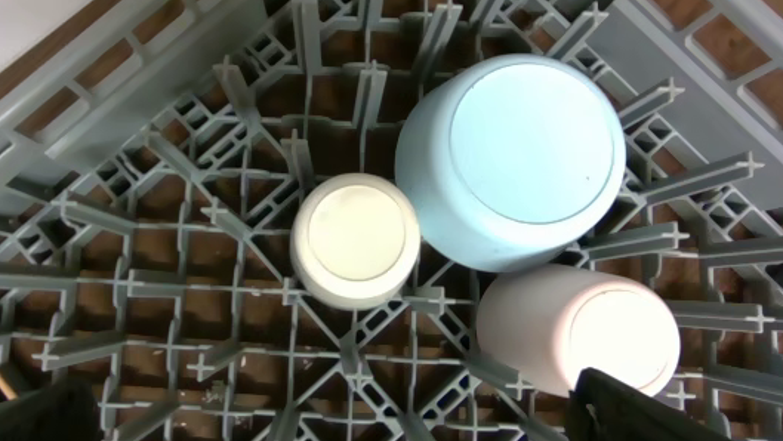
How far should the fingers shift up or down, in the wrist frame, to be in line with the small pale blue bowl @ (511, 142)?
0.017 m up.

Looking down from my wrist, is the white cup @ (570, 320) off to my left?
No.

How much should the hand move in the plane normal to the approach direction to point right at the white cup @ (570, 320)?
0.112 m right, 0.054 m down.

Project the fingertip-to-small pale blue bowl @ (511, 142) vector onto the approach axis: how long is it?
0.159 m.

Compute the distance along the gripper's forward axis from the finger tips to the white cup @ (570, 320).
0.113 m.

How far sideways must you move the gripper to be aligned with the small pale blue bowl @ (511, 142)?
0.089 m right.

